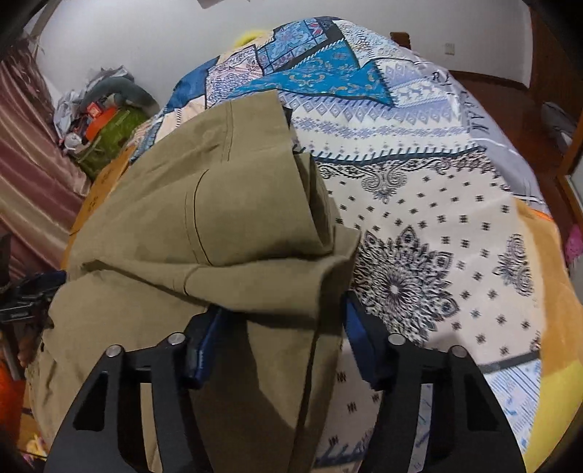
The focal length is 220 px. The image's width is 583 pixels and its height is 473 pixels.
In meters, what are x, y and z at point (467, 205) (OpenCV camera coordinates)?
(0.145, -0.029, 0.135)

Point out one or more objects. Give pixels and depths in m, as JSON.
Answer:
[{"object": "green bag", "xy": [109, 135], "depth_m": 1.037}]

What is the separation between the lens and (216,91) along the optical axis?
0.491 meters

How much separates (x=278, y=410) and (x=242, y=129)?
0.231m

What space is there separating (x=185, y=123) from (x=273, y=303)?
25.6cm

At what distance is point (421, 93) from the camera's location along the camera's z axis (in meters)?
0.225

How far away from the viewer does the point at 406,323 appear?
0.141 m

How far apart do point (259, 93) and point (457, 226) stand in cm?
25.4

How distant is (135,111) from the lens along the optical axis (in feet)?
3.952

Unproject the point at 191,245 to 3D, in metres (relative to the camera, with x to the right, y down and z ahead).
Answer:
(-0.051, 0.002, 0.114)

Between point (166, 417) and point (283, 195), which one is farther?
point (283, 195)

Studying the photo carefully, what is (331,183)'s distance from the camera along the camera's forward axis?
21.4 cm

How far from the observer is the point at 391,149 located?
213mm

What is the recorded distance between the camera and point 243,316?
10.8cm

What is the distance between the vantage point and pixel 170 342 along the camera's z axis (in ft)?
0.231

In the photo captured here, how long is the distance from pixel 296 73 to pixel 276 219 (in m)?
0.320

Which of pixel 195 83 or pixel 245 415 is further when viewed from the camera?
pixel 195 83

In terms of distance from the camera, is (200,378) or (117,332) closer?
(200,378)
